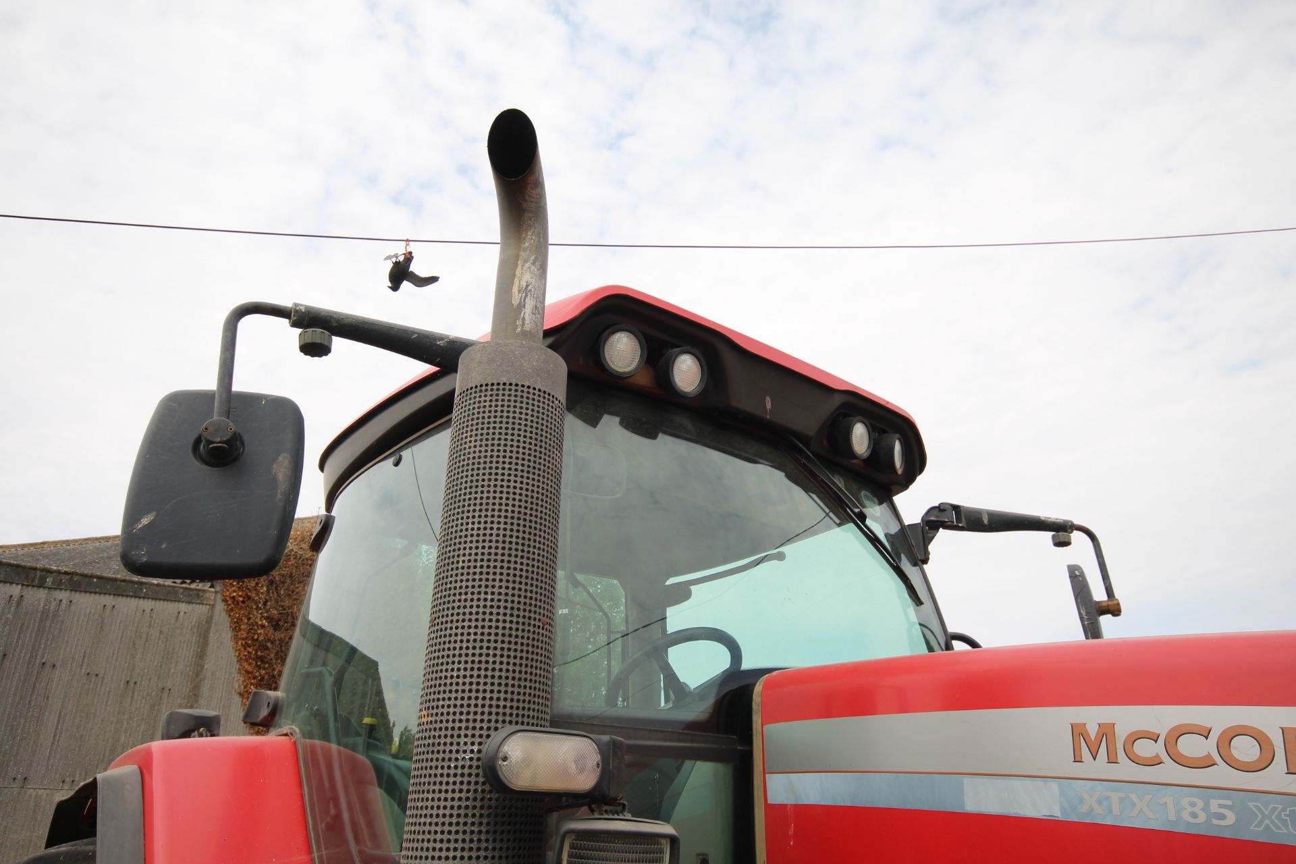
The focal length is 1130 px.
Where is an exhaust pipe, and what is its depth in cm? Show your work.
Location: (520, 229)
Endpoints: (515, 108), (522, 341)
Size in pixels = sqrt((522 - 515)^2 + (341 - 108)^2) = 233 px
Actual size: about 44.7 cm
Depth = focal length * actual size / size in pixels = 1130 * 44.7 / 233 = 216.8 cm
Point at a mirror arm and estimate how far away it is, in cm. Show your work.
Location: (331, 322)
Endpoints: (217, 393), (473, 341)
Size in pixels = sqrt((473 - 217)^2 + (393 - 341)^2) = 261 px
Actual size: about 53.5 cm
Depth = focal length * actual size / size in pixels = 1130 * 53.5 / 261 = 231.6 cm
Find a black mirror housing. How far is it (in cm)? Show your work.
Location: (209, 496)
Endpoints: (146, 576), (285, 399)
Size in pixels = sqrt((285 - 146)^2 + (576 - 399)^2) = 225 px
Actual size: about 42.9 cm
Depth = focal length * actual size / size in pixels = 1130 * 42.9 / 225 = 215.5 cm
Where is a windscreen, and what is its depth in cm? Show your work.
Location: (628, 583)
Endpoints: (295, 635), (876, 542)
Size in pixels = sqrt((876 - 295)^2 + (635 - 542)^2) = 588 px
Actual size: about 133.1 cm
Depth = focal length * actual size / size in pixels = 1130 * 133.1 / 588 = 255.8 cm
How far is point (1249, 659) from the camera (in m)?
1.695
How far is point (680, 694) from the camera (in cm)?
232.0
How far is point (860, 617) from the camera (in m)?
2.738
